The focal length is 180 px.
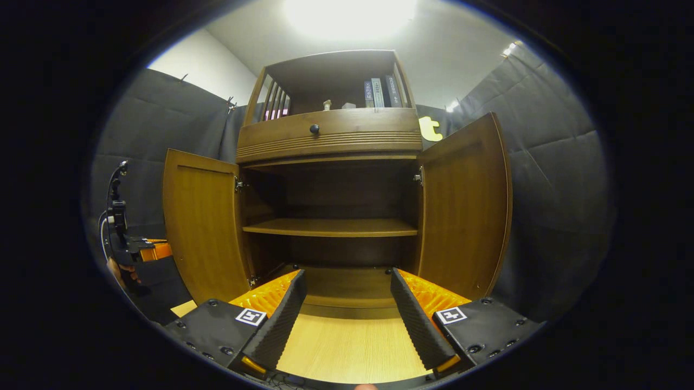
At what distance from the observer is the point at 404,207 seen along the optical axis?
2.086 feet

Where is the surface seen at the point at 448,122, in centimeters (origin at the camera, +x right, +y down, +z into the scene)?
(85.3, -75.0, 118.4)

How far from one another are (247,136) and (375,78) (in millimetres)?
579

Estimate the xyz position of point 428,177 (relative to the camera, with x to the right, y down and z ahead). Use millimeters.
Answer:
(185, -57, 375)

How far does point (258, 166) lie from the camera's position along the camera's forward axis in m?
0.469

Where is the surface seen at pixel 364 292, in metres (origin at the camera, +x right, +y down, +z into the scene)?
(0.054, 0.365, 0.519)

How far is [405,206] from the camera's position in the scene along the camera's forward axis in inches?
24.46

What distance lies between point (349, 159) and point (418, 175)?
0.183 meters

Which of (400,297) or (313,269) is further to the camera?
(313,269)

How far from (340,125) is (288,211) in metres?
0.523

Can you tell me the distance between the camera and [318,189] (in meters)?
0.764

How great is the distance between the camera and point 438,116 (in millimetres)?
1198

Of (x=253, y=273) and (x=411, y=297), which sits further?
(x=253, y=273)

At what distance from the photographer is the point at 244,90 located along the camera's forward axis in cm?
113.6

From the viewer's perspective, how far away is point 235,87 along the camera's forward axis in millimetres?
1021

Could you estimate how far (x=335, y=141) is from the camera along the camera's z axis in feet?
1.428

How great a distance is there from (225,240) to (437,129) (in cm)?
153.8

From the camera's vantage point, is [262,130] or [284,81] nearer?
[262,130]

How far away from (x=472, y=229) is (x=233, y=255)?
1.936ft

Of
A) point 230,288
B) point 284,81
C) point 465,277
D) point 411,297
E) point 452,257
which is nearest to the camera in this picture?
point 411,297

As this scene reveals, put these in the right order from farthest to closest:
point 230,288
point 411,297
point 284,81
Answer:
point 284,81, point 230,288, point 411,297

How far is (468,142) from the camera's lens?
0.195m

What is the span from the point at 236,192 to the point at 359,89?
2.672 feet
